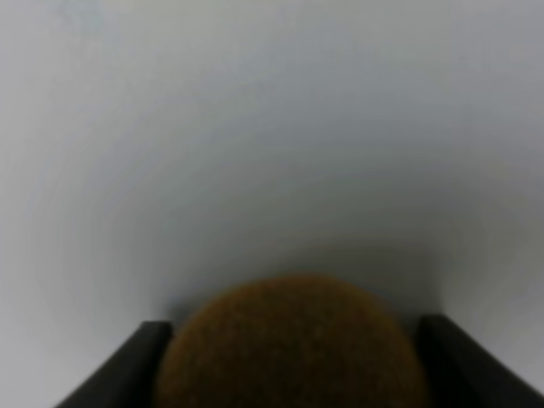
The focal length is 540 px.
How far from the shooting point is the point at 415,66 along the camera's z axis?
11.3 cm

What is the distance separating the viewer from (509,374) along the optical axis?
0.090m

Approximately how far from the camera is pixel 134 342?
10.5 centimetres

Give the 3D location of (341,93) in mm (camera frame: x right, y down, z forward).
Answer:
(15, -23, 116)

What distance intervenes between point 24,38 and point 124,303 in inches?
2.57

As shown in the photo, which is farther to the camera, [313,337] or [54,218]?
[54,218]

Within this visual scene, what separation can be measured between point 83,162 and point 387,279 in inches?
3.00

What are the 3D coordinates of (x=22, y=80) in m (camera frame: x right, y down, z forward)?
(-0.053, -0.026, 0.117)

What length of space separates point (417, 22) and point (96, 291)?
97mm

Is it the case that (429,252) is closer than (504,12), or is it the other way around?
(504,12)

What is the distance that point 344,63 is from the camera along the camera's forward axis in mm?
113

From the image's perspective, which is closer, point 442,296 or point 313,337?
point 313,337

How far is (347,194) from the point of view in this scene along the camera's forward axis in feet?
0.409

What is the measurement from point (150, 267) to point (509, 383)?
8.3cm

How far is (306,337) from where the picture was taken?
0.097 m

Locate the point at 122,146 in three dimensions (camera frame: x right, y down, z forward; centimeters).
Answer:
(-3.3, -1.3, 12.2)

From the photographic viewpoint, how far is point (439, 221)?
0.126m

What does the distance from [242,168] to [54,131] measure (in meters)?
0.042

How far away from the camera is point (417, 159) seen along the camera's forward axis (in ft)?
0.396

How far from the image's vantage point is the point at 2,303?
14.0 centimetres

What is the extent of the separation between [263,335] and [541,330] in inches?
3.12
